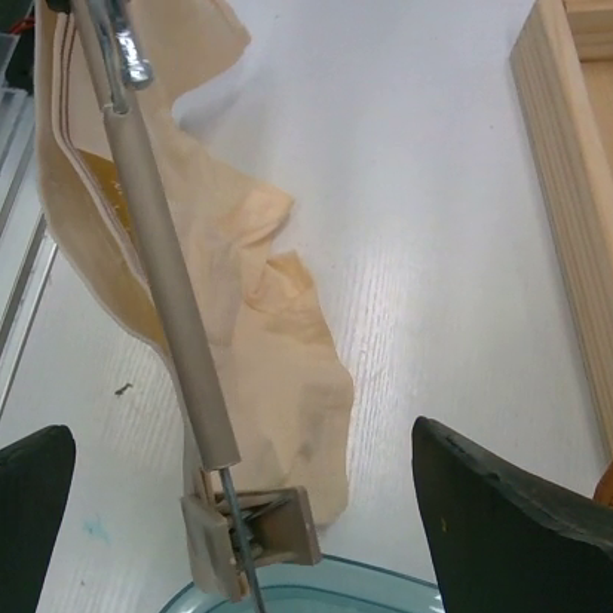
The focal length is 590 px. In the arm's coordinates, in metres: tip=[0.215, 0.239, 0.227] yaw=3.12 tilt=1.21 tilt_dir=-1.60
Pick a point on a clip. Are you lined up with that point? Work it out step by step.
Clip: at (266, 532)
Going straight down, the gripper lands at: (240, 436)
Gap right in the picture ≈ 0.006 m
Gap up in the picture ≈ -0.023 m
Picture right, in the arm's axes = (cos(yaw), sin(yaw)) = (cos(3.12), sin(3.12)) = (-1.000, 0.022)
Picture up, in the arm's axes = (-sin(yaw), cos(yaw)) = (-0.022, -1.000)
Move = gap right × picture right + gap up × picture up = 0.006 × (-1.000, 0.022) + (-0.023) × (-0.022, -1.000) = (-0.005, 0.023) m
Target = tip + move = (0.215, 0.239) + (-0.005, 0.023) = (0.210, 0.262) m
Length of the move = √((-0.005)² + 0.023²) = 0.024 m
Lined up (within 0.02 m)? 0.024 ≥ 0.02, so no
